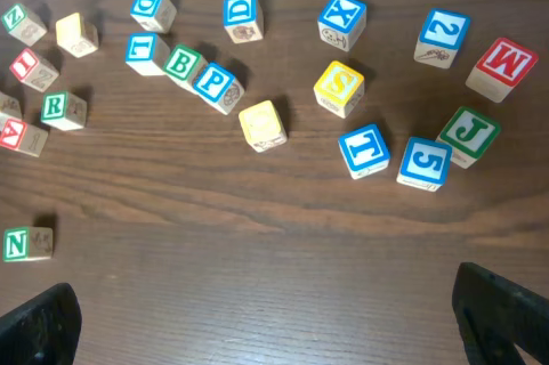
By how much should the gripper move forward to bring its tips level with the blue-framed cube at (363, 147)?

About 18.8 cm

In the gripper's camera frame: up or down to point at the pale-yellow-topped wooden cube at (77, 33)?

Up

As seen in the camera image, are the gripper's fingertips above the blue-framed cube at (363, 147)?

No

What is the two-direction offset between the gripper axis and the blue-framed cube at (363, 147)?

Right by 8.1 cm; down by 2.9 cm

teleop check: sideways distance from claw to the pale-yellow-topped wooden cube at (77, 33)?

Left by 18.8 cm

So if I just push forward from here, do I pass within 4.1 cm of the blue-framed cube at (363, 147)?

No

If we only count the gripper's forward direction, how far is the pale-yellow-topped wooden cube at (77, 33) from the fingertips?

About 33.6 cm

